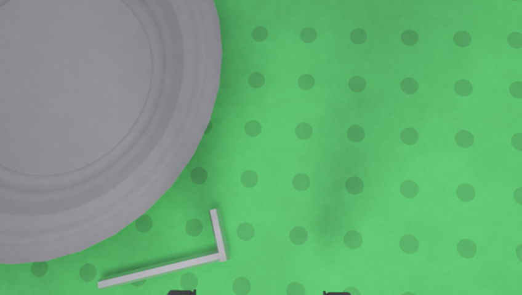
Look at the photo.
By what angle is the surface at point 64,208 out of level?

25°

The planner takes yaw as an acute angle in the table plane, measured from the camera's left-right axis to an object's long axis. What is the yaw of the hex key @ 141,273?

14°

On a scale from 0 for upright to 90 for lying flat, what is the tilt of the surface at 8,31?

90°

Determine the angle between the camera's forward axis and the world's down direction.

10°

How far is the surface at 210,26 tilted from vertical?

66°

